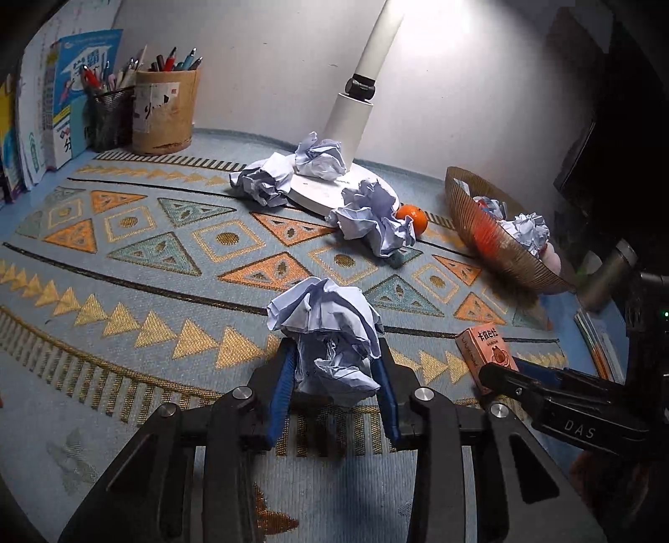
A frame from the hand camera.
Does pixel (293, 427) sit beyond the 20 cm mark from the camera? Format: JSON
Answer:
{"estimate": false}
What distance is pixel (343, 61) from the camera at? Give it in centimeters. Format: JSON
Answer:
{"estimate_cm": 26.3}
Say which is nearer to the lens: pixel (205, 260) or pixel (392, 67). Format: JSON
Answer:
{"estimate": "pixel (205, 260)"}
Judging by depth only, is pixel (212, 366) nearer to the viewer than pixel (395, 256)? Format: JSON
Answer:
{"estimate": true}
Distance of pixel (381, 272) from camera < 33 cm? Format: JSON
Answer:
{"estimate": true}
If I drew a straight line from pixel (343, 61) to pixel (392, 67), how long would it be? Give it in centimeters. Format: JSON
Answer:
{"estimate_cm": 7.0}
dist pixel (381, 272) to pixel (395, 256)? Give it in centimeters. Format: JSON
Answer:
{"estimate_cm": 3.5}
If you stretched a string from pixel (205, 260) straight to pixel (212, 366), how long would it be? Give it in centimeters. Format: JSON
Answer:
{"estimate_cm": 8.4}
